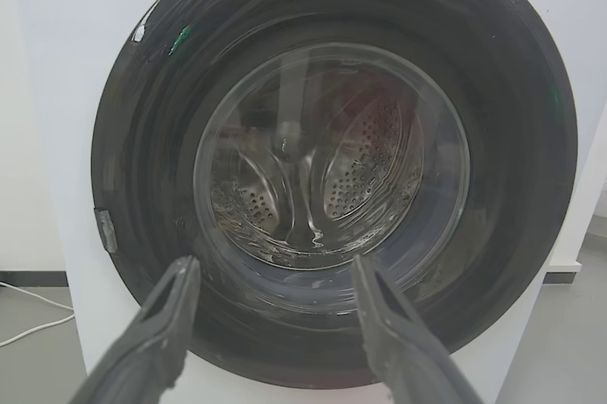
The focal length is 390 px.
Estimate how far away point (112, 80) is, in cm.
35.1
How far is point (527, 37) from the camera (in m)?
0.331
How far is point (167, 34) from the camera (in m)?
0.334
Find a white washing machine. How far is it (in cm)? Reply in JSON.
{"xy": [305, 116], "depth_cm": 43.8}
